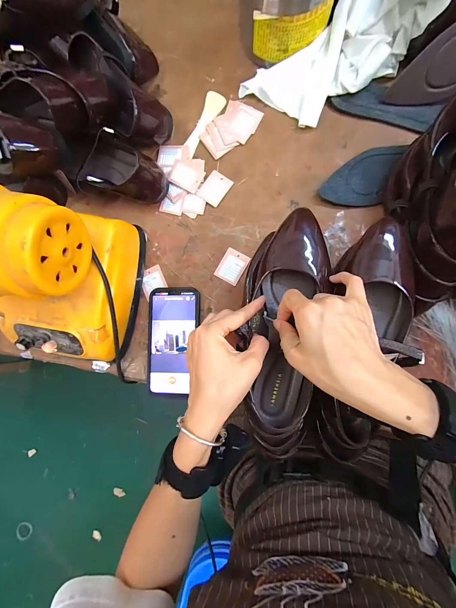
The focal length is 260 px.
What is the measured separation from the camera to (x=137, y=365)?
409 millimetres

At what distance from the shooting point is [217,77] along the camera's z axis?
43.3cm

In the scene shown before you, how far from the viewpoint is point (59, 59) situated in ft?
1.308

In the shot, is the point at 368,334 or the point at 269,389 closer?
the point at 368,334

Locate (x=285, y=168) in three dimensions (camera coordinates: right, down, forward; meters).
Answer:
(0.090, -0.213, 0.410)

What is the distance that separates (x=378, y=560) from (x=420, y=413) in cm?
15.9

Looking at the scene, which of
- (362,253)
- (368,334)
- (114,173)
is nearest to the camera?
(368,334)

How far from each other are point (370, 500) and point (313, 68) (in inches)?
23.83

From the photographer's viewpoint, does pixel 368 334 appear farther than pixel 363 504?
No

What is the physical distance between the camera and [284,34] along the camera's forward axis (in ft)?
1.194

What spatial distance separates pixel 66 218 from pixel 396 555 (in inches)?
19.32

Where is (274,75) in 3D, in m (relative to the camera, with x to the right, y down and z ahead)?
(0.073, -0.356, 0.407)

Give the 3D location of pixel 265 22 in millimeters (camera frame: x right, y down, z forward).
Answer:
(51, -385, 357)

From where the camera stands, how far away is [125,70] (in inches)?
15.07

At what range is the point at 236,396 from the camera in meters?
0.244

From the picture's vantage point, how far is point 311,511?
0.319 metres

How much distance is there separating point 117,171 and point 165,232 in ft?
0.384

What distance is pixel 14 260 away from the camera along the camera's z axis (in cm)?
23.9

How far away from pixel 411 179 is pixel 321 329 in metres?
0.263

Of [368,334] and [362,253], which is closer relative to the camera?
[368,334]

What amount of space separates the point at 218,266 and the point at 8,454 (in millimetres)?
1635

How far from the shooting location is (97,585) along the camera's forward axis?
0.815 ft

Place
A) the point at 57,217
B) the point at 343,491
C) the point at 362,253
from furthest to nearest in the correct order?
the point at 343,491
the point at 362,253
the point at 57,217
